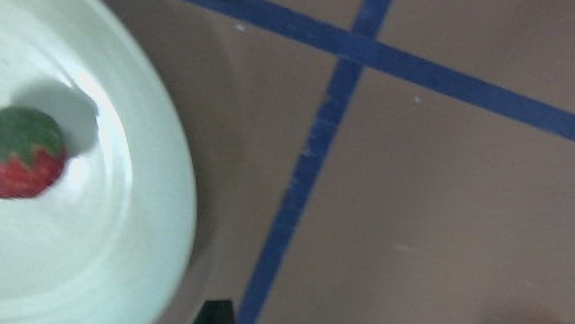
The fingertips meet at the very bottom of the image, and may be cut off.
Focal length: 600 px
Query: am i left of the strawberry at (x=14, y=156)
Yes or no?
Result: no
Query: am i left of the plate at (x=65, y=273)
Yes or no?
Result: no
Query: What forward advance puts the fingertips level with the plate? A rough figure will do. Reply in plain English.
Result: About 3 inches along the axis.
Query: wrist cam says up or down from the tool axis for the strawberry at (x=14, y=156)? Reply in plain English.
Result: Needs to go up.
